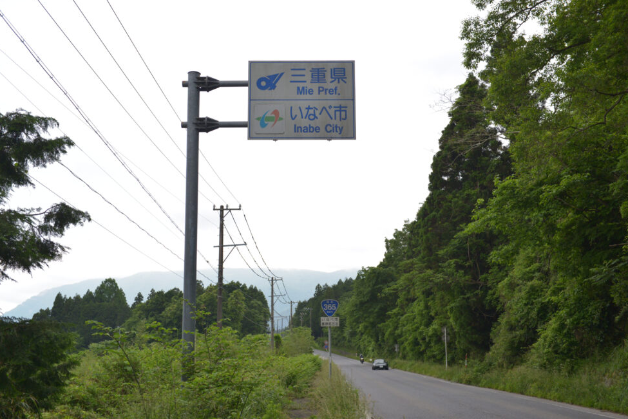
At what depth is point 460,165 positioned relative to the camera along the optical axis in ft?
114

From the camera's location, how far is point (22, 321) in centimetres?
665

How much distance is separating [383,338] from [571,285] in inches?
2014

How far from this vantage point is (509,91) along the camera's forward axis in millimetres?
14250

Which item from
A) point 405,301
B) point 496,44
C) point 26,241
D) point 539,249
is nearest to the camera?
point 26,241

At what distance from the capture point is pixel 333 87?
311 inches

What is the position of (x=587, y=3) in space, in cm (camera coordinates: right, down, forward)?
(682, -513, 1244)

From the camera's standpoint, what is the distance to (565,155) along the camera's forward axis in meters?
14.5

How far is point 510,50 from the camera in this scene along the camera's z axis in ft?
46.6

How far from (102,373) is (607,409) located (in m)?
12.9

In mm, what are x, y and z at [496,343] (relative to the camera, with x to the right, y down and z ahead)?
(10077, 7405, 27491)

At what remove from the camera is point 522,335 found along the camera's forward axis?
24.3 metres

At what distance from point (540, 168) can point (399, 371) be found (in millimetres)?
34069

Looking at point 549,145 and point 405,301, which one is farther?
point 405,301

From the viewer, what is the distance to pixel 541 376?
19250mm

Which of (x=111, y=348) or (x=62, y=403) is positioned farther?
(x=62, y=403)

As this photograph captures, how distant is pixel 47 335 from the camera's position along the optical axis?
647 cm

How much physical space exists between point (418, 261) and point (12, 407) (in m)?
34.2

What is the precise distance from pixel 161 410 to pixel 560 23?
13.0 metres

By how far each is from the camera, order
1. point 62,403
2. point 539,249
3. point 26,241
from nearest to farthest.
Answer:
point 26,241 < point 62,403 < point 539,249

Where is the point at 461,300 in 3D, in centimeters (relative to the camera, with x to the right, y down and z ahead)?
(942, 584, 3174)

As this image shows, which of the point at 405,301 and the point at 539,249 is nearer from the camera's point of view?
the point at 539,249

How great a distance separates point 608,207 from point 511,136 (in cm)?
786
